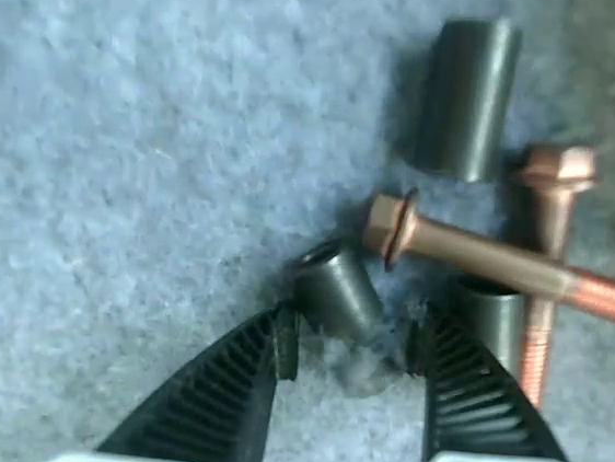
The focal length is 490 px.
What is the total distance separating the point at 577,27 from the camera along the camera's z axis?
112mm

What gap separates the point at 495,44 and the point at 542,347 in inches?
2.83

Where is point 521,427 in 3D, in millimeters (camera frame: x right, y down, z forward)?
(36, 33, 83)

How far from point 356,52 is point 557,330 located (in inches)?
3.43

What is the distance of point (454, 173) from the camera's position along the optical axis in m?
0.10

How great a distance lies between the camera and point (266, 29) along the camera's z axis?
0.11m

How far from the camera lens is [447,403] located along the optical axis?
8.9cm

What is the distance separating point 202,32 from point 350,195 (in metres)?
0.05

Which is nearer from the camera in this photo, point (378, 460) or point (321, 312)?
point (321, 312)

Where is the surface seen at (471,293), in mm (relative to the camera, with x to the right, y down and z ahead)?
(38, 15, 112)

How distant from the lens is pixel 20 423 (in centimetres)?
13.0

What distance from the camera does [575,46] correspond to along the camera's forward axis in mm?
113

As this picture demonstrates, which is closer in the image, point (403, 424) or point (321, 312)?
point (321, 312)

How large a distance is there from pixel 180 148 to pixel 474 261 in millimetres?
72

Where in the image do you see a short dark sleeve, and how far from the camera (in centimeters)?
(340, 291), 10.4 centimeters

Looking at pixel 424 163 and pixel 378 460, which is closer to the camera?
pixel 424 163

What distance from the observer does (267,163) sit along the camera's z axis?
0.12 metres

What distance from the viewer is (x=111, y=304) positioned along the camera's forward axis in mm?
124
